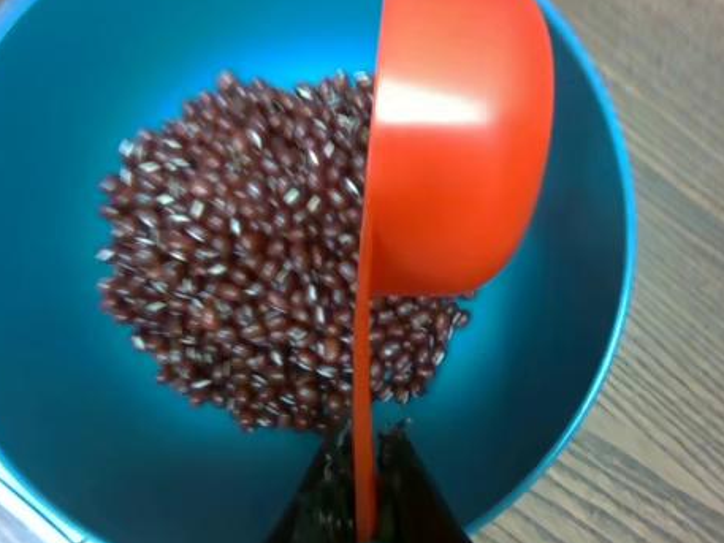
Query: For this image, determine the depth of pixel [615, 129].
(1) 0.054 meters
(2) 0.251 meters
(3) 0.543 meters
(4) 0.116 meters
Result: 4
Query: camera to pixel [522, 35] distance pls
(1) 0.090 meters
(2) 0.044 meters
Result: 1
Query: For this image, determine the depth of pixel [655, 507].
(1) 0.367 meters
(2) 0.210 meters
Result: 2
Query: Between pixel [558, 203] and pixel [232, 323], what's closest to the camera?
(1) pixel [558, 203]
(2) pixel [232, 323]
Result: 1
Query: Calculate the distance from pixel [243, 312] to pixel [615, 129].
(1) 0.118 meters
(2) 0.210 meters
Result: 1
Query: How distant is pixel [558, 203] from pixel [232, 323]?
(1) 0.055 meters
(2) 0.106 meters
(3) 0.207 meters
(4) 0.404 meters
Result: 2
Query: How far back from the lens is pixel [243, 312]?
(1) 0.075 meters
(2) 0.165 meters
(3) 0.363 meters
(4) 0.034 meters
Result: 2
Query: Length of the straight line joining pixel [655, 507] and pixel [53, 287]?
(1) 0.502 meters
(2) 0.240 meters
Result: 2
